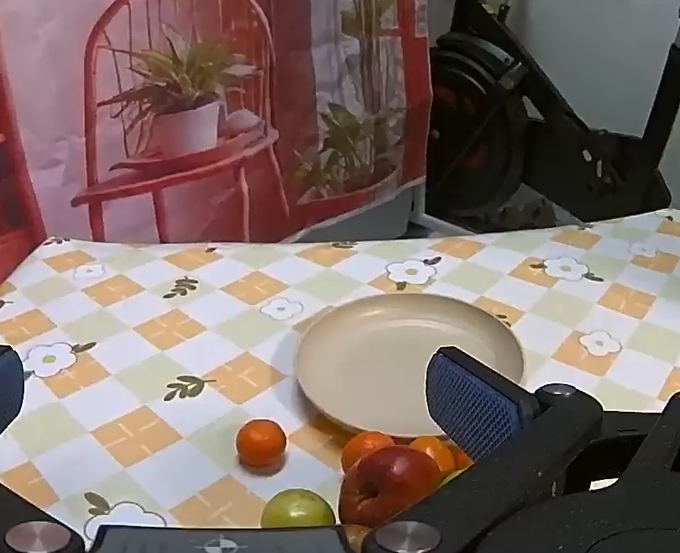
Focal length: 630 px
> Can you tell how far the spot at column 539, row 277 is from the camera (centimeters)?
67.8
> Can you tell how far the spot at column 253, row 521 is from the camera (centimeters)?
41.1
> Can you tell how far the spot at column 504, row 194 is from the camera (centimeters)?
165.7
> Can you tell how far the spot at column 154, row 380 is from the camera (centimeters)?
54.1
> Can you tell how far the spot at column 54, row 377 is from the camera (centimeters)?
53.3
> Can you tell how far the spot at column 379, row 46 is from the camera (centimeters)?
138.9
